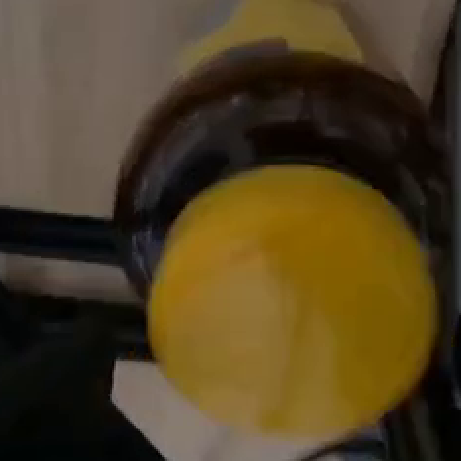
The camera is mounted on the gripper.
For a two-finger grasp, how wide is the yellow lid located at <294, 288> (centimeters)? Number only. 4.6
